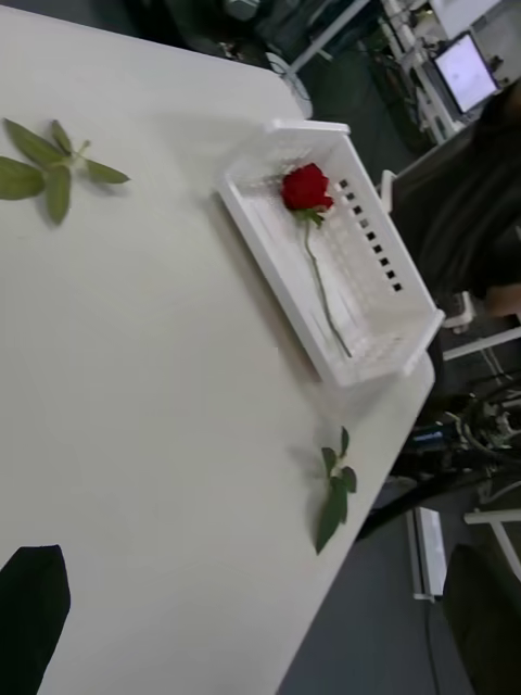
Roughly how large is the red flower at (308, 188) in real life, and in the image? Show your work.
Real size ≈ 7.5 cm
Edge pixels: (281, 194), (327, 184)
Size in the image = √((327 − 281)² + (194 − 184)²) = 47 px
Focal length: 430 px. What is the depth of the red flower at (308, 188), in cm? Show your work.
Distance from the camera = focal length × real size / size in the image = 430 × 7.5 / 47 = 68.6 cm
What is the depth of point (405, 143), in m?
4.470
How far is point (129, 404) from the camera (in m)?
0.390
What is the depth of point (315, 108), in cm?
320.8
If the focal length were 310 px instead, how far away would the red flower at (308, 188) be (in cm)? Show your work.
Distance from the camera = focal length × real size / size in the image = 310 × 7.5 / 47 = 49.5 cm
